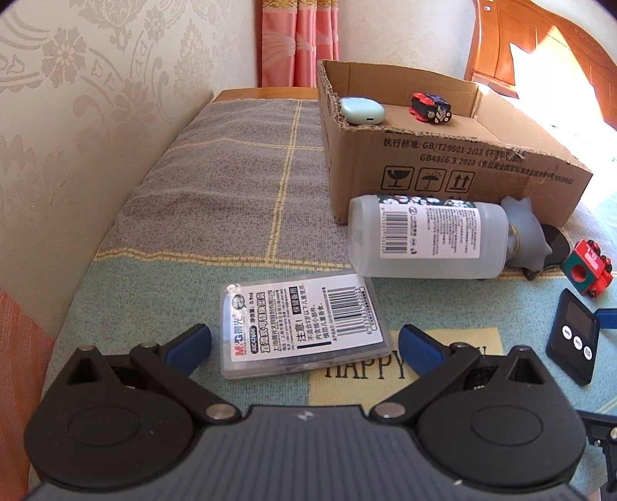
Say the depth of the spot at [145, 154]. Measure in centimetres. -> 25.4 centimetres
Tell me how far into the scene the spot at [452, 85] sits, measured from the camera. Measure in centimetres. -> 32.5 centimetres
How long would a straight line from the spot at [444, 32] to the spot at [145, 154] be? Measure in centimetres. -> 150.4 centimetres
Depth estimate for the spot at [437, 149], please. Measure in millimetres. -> 156 millimetres
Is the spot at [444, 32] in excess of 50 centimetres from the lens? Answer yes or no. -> Yes
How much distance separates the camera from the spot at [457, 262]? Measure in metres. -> 0.135 metres
